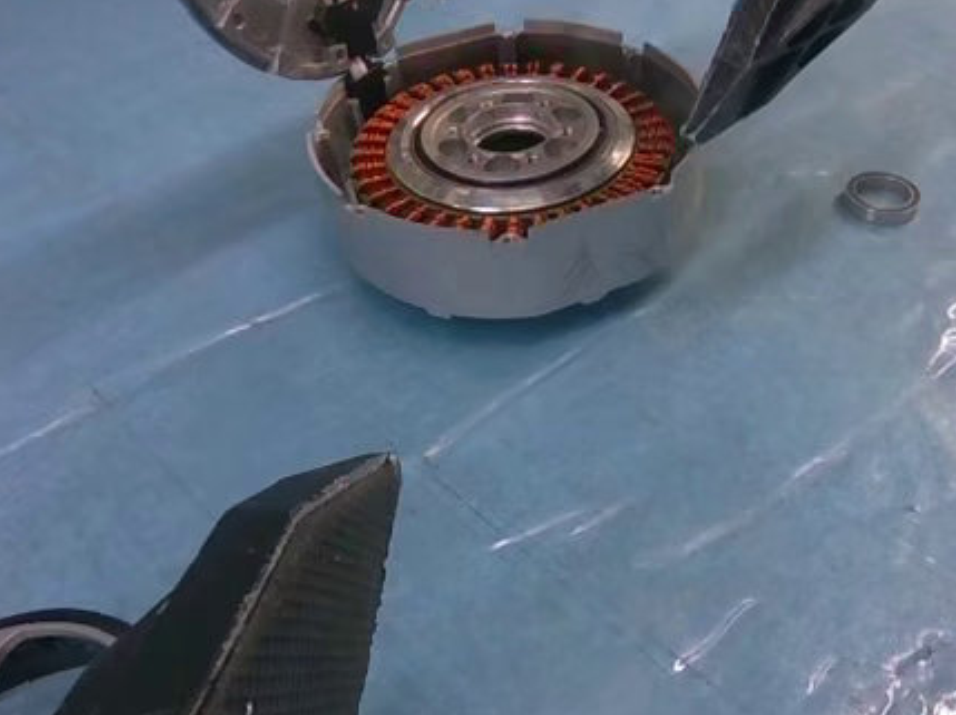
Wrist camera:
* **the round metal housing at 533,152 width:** 3.4 in
